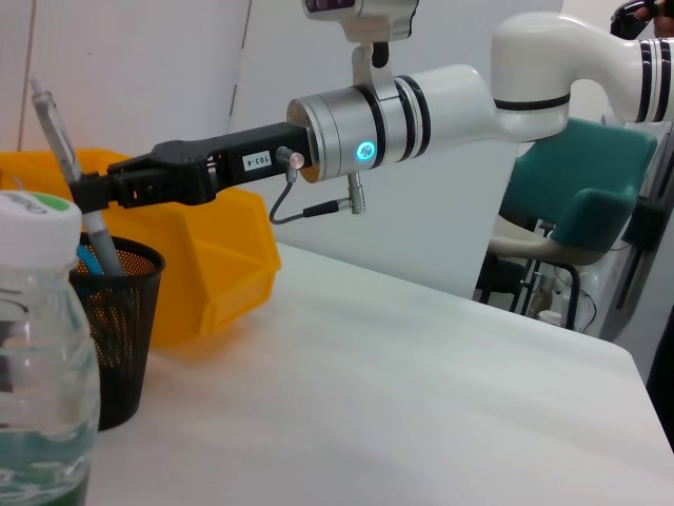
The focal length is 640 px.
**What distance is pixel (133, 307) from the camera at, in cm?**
38.7 cm

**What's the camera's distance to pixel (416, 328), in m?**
0.712 m

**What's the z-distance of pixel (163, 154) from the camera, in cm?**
39.3 cm

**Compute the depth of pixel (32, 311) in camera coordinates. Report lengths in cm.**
20.6 cm

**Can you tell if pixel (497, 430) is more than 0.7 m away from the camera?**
nope

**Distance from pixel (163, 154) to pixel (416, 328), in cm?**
40.2 cm

